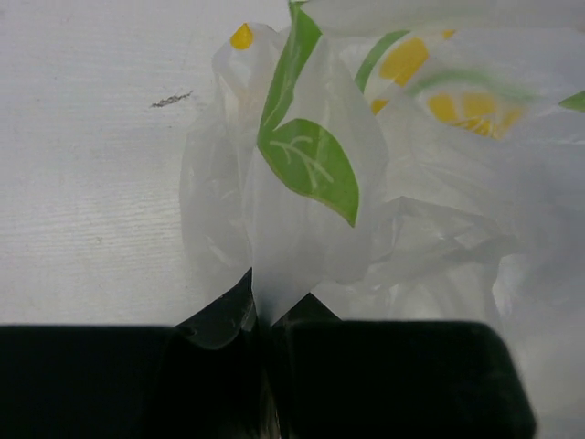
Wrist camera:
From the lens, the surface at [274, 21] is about 271 millimeters away.
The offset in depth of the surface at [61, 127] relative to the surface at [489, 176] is -62 millimeters.
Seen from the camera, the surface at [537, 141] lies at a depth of 287 millimeters.
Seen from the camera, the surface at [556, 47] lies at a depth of 293 millimeters.
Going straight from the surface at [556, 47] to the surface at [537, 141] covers 82 millimeters.
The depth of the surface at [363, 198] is 255 millimeters.
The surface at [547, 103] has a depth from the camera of 288 millimeters.
